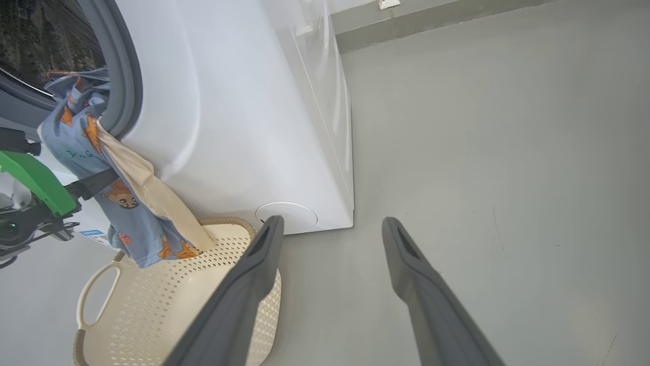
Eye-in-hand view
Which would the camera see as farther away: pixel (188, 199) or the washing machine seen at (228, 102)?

Pixel (188, 199).

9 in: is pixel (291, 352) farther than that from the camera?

Yes.

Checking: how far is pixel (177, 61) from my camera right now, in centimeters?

22.4 cm.

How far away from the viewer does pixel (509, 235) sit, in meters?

0.343 m.

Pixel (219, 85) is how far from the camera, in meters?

0.227 m.

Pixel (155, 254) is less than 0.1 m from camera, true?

No.

